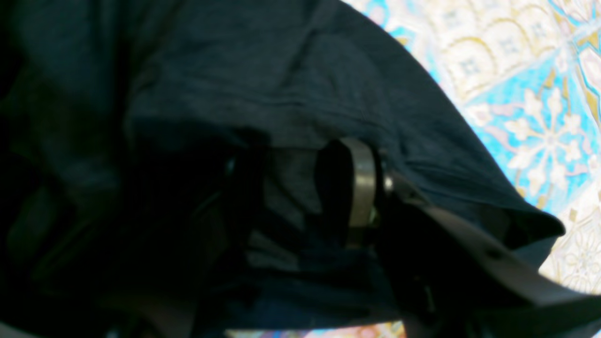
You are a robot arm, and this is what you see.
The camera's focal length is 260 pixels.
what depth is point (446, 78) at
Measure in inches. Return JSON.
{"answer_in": 5.7}
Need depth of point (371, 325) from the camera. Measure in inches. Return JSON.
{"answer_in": 4.7}
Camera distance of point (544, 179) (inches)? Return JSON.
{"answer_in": 5.9}
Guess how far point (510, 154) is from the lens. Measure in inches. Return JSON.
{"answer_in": 5.8}
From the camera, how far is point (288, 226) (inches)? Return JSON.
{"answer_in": 4.5}
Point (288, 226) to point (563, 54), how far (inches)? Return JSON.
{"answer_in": 7.9}
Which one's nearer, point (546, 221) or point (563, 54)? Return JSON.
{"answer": "point (546, 221)"}
